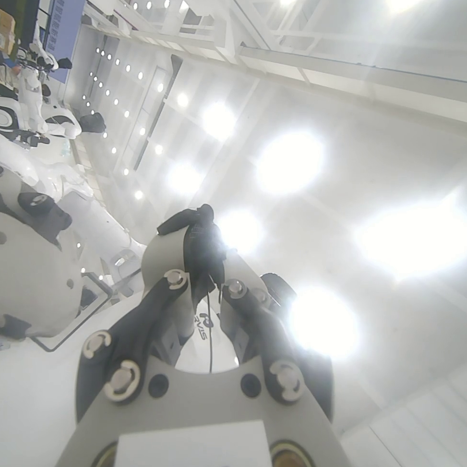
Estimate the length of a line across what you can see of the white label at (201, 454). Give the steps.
Actual span ≈ 3.7 cm
Opposite edges: (116, 454), (269, 454)
Span in the image = 269 - 116 = 153 px
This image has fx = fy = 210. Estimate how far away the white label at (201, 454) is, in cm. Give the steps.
Distance = focal length × actual span / span in the image = 210 × 3.7 / 153 = 5.1 cm
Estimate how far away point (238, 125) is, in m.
4.528
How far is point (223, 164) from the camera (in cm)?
468.7
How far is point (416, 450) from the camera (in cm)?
310.7
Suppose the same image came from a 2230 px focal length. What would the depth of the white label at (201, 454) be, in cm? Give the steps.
Distance = focal length × actual span / span in the image = 2230 × 3.7 / 153 = 53.9 cm
